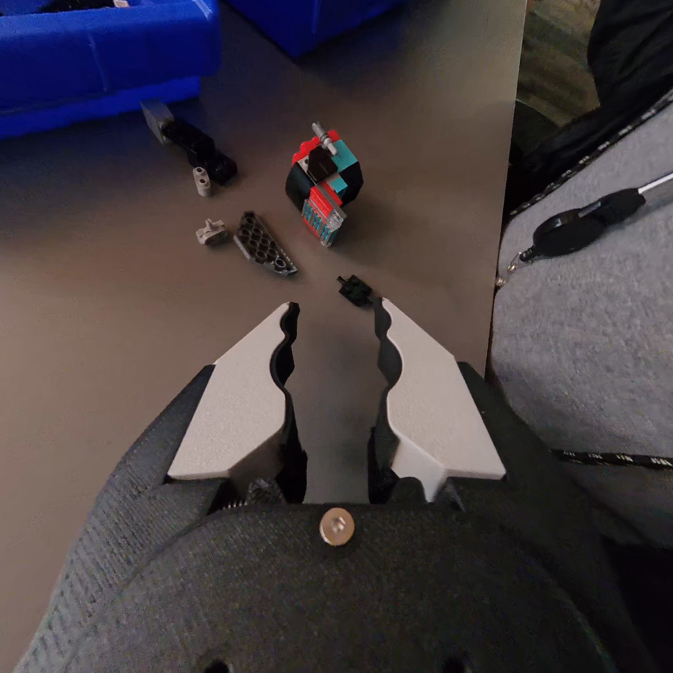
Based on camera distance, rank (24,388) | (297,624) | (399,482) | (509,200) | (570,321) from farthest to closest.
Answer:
(509,200)
(570,321)
(24,388)
(399,482)
(297,624)

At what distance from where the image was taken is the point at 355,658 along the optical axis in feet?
0.12

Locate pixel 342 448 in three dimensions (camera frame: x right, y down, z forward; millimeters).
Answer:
(3, 61, 152)

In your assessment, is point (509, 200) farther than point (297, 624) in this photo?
Yes

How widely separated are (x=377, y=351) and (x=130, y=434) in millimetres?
133

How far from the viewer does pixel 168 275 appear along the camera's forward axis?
0.510 ft

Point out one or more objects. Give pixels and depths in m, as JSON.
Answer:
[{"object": "red-teal brick assembly", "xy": [324, 182], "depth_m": 0.159}, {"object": "desk", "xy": [91, 346], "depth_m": 0.136}]

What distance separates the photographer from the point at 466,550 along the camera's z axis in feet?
0.15

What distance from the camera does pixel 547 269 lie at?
180 mm

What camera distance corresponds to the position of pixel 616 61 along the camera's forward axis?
0.23 metres

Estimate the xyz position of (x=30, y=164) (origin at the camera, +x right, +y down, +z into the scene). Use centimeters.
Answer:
(-16.7, -9.3, 15.4)

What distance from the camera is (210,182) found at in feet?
0.59

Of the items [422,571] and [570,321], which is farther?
[570,321]

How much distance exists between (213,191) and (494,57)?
0.37 metres

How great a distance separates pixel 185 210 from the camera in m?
0.17

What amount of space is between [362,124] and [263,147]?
0.295 feet

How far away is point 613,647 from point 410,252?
195mm

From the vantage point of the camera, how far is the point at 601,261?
0.15m
